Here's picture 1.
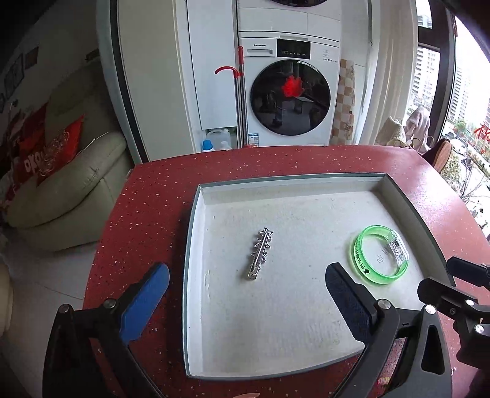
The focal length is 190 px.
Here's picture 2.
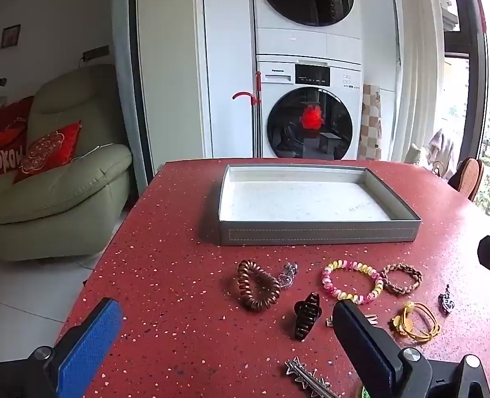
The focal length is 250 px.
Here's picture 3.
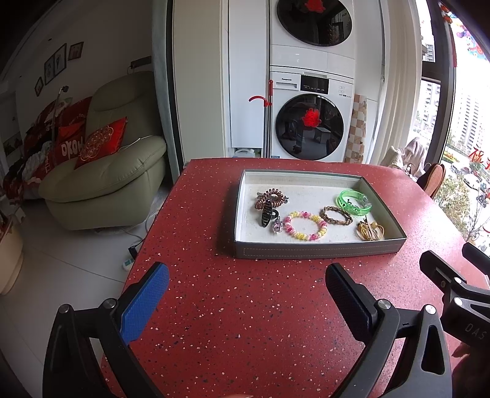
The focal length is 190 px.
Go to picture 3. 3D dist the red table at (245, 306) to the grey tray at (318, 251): 125 mm.
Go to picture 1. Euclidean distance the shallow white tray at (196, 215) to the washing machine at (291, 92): 1044 mm.
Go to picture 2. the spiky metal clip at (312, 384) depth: 147 mm.
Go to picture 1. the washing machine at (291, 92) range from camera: 927 mm.
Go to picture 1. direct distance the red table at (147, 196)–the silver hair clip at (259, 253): 211 mm.
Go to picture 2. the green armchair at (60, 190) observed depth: 795 mm.
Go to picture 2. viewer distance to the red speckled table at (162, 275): 269 mm.
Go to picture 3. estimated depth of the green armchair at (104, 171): 736 mm.
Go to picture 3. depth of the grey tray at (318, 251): 249 mm.
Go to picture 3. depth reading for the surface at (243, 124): 1230 mm.
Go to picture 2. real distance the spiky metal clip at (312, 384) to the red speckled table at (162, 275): 200 mm.
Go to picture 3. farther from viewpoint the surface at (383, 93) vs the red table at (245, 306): The surface at (383, 93).
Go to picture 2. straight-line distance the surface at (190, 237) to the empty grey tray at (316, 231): 170 mm.
